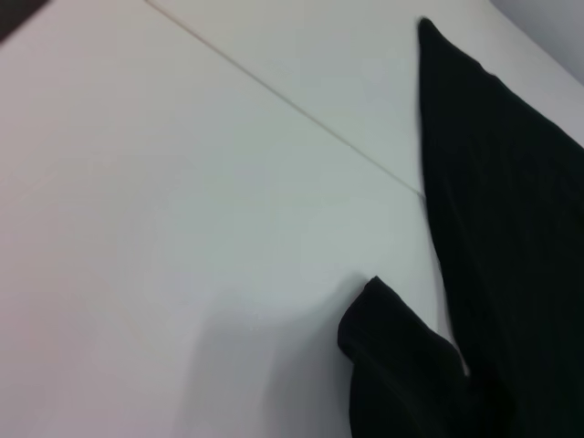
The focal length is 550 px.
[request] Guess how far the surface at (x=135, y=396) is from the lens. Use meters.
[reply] 0.199 m.
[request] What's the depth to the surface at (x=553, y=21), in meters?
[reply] 0.882 m.
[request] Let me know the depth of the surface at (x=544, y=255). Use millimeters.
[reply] 458 mm.
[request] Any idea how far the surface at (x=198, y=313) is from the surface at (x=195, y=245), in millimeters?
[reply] 35 mm.
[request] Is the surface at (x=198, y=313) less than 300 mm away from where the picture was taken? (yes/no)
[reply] Yes.
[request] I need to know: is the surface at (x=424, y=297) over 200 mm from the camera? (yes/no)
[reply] Yes.
